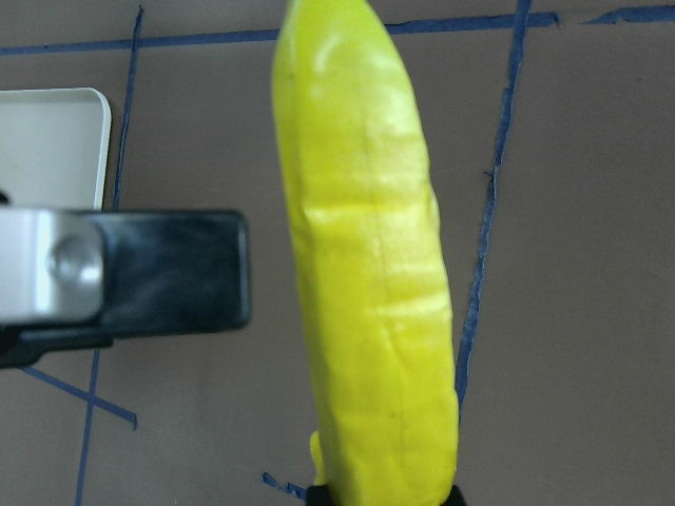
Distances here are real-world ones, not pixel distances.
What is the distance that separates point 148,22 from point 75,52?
12.3cm

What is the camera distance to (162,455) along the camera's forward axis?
1.635ft

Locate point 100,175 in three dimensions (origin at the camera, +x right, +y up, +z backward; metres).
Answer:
(-0.265, 0.085, -0.543)

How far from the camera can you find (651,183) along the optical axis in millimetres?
309

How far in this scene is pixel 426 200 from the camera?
108 millimetres

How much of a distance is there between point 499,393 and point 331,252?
29.0 centimetres

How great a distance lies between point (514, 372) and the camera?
344 millimetres

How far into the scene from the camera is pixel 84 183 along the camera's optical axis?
1.832ft

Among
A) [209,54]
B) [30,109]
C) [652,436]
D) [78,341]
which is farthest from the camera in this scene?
[30,109]

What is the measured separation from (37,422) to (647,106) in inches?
27.63

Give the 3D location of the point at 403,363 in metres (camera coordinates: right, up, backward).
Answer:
(0.014, -0.024, -0.104)

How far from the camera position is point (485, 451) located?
35.2 centimetres

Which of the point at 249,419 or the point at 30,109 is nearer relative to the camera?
the point at 249,419

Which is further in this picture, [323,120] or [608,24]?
[608,24]

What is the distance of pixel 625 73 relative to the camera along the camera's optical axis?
0.316 meters

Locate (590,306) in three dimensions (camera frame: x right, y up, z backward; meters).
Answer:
(0.167, -0.036, -0.323)

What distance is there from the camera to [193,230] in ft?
0.358

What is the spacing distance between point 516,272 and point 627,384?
0.321 feet

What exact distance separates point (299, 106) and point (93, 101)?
54.3 cm

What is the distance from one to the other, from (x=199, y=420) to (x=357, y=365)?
16.61 inches

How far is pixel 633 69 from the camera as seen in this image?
0.314 metres

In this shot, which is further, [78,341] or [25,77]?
[25,77]

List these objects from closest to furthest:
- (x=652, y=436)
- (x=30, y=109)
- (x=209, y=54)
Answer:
1. (x=652, y=436)
2. (x=209, y=54)
3. (x=30, y=109)
